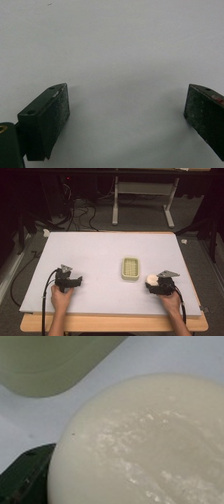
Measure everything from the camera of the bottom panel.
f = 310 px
[request] What's the range from the camera to the soap bar at (174, 493), in millimetres?
[reply] About 65 mm from the camera.
[request] Compute the depth of point (53, 375) in camera coordinates. Use millimetres.
[reply] Somewhere near 131 mm.
[request] Are the camera and point (79, 418) separated by more than 200 mm?
[reply] No
[request] Between point (103, 371) and point (213, 497), which is further from where the shot was taken?
[reply] Point (103, 371) is farther.
[request] Check whether the distance from the camera to point (83, 420) exceeds 40 mm.
[reply] Yes
[request] If I'm looking through this camera, how far away is point (96, 427), in millimetres?
[reply] Approximately 77 mm.
